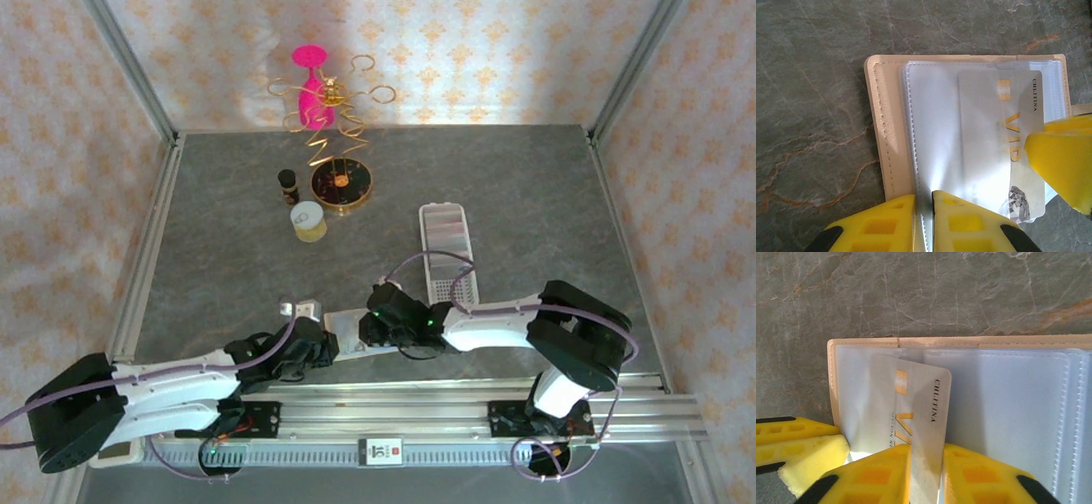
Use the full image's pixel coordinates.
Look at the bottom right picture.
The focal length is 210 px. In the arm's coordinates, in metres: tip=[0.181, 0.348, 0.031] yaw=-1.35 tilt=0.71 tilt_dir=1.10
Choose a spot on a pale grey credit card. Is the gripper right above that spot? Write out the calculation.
Pale grey credit card: at (924, 404)
Spot straight below the gripper: (926, 453)
Gap right in the image ≈ 0.001 m
Gap up in the image ≈ 0.023 m
Image right, in the arm's axes = (cos(yaw), sin(yaw)) = (cos(-1.35), sin(-1.35)) = (0.219, -0.976)
Image up, in the arm's axes = (-sin(yaw), cos(yaw)) = (0.976, 0.219)
Move = gap right × image right + gap up × image up = 0.001 × (0.219, -0.976) + 0.023 × (0.976, 0.219) = (0.023, 0.004) m
Goal = tip + move = (0.181, 0.348) + (0.023, 0.004) = (0.204, 0.352) m
Length of the move = √(0.023² + 0.004²) = 0.023 m
Lined up (within 0.02 m)? 0.023 ≥ 0.02, so no
